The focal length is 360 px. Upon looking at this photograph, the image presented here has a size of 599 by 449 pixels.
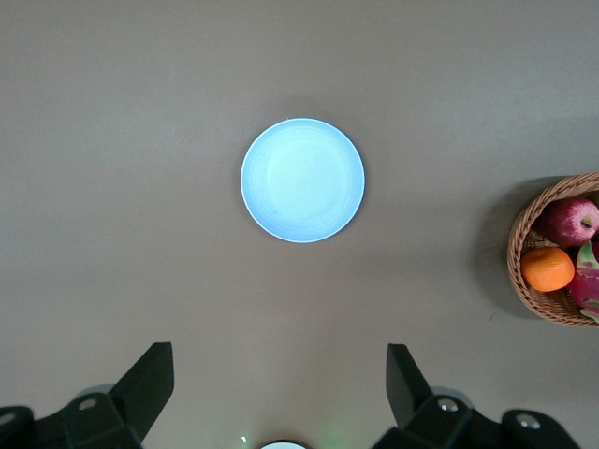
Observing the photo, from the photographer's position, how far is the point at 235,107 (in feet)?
1.920

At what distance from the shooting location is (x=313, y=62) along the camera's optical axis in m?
0.570

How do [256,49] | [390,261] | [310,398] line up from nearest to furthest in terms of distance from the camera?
[256,49], [390,261], [310,398]

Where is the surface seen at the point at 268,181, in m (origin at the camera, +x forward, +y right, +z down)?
(0.601, -0.057, -0.077)

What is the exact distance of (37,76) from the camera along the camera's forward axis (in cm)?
58.3

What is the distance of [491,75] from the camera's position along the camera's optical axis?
0.567 m

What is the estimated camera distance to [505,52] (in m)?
0.560

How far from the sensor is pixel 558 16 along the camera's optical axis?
1.802ft

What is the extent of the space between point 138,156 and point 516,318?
0.713 meters

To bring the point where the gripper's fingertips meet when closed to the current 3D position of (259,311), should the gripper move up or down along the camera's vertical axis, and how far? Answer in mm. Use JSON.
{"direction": "down", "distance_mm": 85}

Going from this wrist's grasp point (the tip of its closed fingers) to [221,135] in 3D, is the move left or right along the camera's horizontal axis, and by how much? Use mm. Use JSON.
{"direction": "left", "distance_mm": 123}

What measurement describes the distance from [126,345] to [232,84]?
0.504 metres

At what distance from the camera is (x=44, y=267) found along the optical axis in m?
0.643

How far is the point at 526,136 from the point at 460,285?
10.59 inches

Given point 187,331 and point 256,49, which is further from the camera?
point 187,331

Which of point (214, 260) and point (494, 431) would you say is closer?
point (494, 431)

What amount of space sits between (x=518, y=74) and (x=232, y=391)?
0.732 metres

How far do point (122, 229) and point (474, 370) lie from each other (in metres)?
0.682

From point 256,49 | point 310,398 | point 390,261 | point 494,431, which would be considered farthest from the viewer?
point 310,398

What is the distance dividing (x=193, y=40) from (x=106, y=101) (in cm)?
17.4

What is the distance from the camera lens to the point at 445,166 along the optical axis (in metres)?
0.595

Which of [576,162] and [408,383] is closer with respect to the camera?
[408,383]

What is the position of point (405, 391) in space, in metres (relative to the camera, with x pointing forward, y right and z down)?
(0.120, 0.034, 0.054)

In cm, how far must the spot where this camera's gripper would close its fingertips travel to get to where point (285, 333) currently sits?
50.8

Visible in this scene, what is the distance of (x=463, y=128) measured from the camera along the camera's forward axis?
583mm

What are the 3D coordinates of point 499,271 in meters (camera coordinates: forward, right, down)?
(0.626, 0.341, 0.075)

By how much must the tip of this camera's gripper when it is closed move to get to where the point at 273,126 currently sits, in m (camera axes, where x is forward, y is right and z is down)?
(0.403, -0.035, -0.222)
